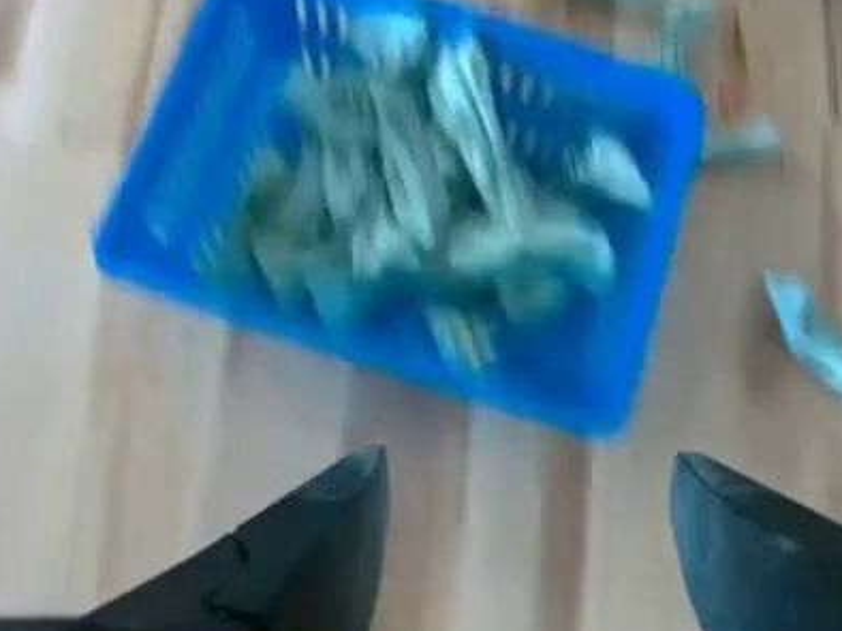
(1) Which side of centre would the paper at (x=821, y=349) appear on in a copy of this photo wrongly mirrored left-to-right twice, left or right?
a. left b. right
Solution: b
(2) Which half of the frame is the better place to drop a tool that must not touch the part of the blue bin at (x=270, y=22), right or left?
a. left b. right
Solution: b
